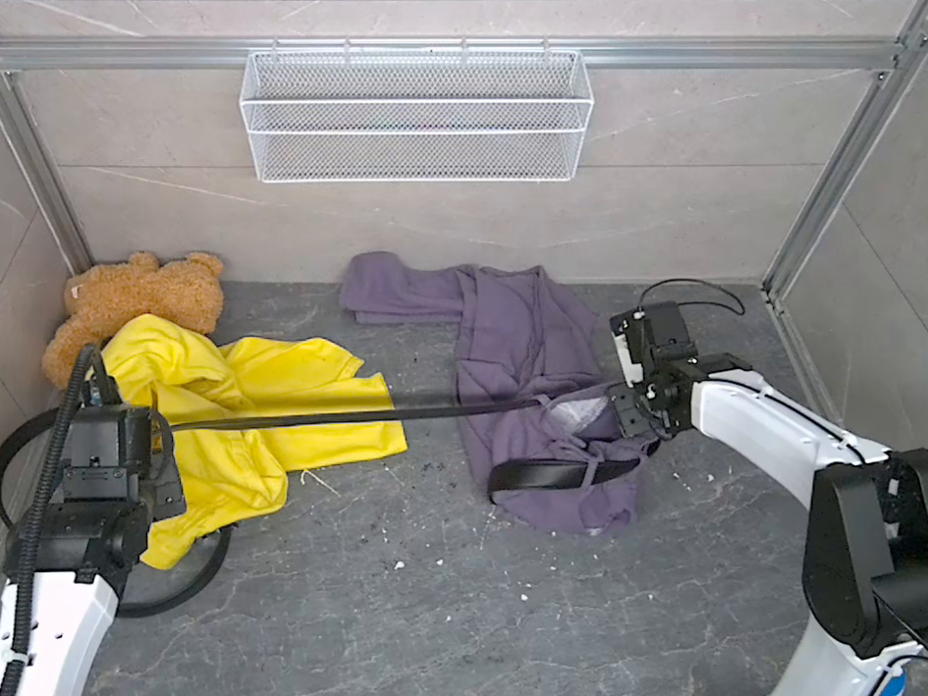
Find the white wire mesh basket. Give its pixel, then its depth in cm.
(326, 130), 95.1 cm
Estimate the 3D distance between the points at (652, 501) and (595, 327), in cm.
31.7
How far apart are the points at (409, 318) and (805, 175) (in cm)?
65.0
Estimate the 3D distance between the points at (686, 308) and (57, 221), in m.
1.032
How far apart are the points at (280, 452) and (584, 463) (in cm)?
42.2
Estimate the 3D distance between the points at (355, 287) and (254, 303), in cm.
17.5
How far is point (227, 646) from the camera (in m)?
0.854
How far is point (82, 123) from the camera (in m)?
1.023
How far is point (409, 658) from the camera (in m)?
0.841
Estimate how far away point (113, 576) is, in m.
0.515
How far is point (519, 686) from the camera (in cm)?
82.8
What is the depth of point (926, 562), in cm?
50.3
